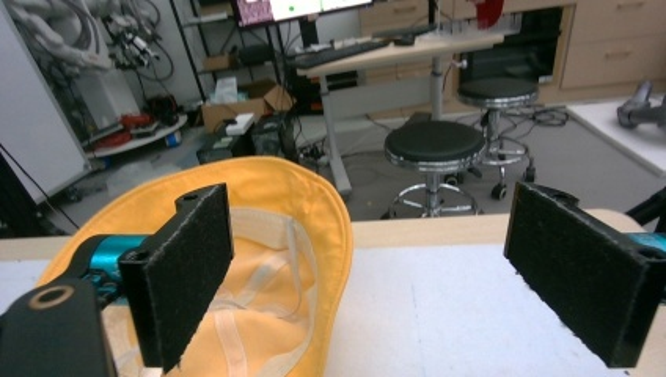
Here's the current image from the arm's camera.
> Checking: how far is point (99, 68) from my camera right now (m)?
2.361
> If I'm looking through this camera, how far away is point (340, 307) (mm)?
290
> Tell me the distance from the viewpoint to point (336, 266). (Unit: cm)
22.2
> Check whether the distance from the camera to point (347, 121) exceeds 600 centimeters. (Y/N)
N.
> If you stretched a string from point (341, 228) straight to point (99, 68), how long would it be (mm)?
2811
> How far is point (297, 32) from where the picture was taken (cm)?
287.7
